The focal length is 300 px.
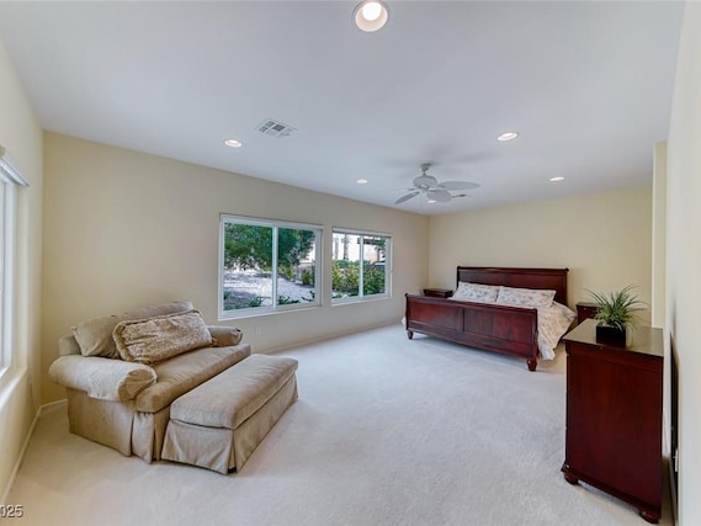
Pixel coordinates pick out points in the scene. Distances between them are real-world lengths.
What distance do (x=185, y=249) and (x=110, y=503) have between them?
2.47m

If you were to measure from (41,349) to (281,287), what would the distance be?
103 inches

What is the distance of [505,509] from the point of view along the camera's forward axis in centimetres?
168

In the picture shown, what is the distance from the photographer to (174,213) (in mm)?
3454

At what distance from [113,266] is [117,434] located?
167 centimetres

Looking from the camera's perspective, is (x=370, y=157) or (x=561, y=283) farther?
(x=561, y=283)

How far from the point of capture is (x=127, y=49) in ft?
5.39

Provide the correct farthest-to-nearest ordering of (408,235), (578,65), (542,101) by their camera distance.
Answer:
(408,235)
(542,101)
(578,65)

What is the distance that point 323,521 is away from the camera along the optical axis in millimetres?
1581

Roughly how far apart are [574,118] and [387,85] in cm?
159

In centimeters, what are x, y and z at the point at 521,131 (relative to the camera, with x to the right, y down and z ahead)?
(147, -114, 264)

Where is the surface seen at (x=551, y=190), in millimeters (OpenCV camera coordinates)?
(3140, -1139, 4790)

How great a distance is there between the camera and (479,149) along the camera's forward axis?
3.06 meters

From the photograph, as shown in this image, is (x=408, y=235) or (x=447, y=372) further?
(x=408, y=235)

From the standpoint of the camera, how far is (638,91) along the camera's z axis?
6.67ft

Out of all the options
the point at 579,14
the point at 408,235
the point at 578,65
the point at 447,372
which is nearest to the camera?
the point at 579,14

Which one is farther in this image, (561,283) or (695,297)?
(561,283)

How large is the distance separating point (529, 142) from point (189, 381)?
3570 mm

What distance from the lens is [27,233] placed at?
2.27 metres

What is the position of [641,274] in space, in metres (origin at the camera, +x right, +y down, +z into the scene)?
(4.46, 0.17, 4.71)

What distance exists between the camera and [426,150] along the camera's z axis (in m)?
3.13

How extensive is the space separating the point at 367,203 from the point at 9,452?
17.0ft

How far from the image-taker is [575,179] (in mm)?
4160
